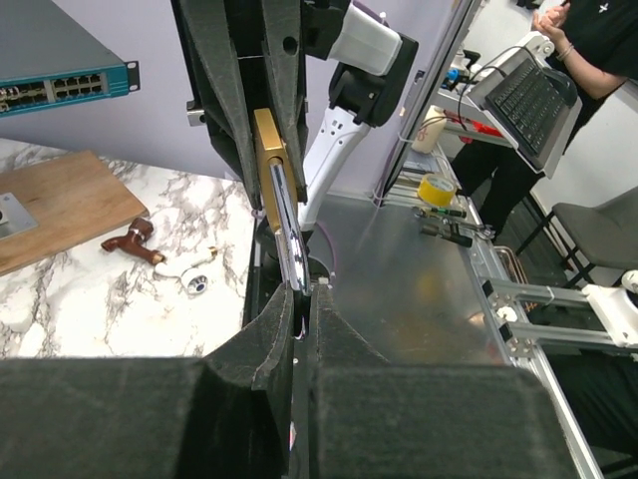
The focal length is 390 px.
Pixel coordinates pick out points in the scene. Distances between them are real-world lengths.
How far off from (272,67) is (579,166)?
109.21 inches

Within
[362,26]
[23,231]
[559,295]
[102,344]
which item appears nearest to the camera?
[362,26]

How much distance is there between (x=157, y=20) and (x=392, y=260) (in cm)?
64.2

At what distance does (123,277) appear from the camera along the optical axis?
65.6 centimetres

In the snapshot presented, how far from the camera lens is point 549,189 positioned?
2.64m

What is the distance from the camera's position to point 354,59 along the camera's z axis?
45.8 cm

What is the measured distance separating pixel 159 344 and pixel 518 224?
252.2 centimetres

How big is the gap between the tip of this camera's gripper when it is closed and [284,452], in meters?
0.08

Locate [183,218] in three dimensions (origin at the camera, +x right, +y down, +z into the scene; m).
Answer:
(-0.277, -0.053, 0.783)

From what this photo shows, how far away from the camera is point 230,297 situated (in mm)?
685

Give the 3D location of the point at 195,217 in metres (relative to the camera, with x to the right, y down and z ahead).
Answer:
(-0.256, -0.055, 0.794)

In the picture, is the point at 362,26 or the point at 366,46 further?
the point at 366,46

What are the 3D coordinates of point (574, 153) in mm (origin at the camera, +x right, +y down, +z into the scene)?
(1608, -579, 2456)

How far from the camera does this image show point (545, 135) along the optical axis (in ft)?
2.18

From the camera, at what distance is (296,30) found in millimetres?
203

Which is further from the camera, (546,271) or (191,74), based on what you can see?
(546,271)

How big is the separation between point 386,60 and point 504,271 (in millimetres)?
631

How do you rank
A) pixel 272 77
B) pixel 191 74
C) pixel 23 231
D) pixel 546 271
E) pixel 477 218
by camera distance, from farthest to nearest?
pixel 546 271 → pixel 477 218 → pixel 23 231 → pixel 191 74 → pixel 272 77

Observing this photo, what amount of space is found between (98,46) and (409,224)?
0.71m

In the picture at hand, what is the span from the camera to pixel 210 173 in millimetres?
916

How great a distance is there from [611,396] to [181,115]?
3.516 ft

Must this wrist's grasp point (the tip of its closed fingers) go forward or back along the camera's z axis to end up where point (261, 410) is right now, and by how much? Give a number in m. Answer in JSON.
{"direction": "back", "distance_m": 0.101}

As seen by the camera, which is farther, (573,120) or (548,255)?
(548,255)

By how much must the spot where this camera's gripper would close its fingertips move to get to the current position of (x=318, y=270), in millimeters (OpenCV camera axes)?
(0, 34, 634)

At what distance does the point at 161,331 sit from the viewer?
611 millimetres

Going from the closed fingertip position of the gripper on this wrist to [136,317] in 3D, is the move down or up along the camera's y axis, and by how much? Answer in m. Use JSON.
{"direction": "down", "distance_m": 0.098}

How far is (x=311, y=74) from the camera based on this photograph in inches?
30.14
